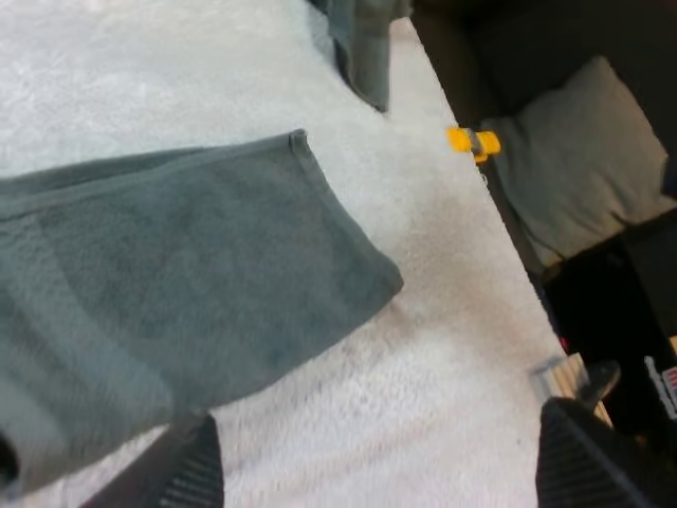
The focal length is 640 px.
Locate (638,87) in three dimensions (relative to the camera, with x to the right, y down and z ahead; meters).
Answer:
(0.397, -0.247, 0.901)

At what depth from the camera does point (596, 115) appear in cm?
87.0

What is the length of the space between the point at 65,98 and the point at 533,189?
0.71 metres

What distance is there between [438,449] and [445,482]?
0.02 meters

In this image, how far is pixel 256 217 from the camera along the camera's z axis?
323 mm

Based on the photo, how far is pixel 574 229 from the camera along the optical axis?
888 millimetres

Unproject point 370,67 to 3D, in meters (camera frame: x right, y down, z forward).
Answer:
(0.014, -0.141, 0.459)

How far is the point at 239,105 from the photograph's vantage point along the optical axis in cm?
36.8

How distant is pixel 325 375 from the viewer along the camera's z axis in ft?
1.06

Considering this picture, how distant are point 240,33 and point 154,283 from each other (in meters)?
0.20

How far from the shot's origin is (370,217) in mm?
406

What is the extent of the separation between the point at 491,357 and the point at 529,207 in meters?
0.50

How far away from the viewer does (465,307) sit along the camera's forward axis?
1.442 ft

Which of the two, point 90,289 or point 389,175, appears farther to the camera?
point 389,175

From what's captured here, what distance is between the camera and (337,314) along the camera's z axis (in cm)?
33.5

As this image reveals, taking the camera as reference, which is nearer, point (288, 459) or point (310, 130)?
point (288, 459)
